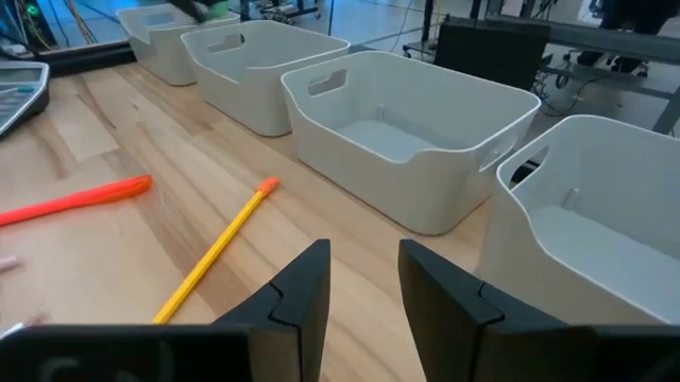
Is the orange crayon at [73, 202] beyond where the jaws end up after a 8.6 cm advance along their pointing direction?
Yes.
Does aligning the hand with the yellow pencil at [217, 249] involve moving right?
No.
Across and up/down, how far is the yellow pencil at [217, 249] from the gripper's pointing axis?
Left 0.098 m, down 0.070 m.
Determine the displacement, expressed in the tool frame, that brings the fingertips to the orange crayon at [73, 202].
Left 0.238 m, down 0.054 m, forward 0.175 m.
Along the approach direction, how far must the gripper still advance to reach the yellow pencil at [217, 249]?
0.123 m.
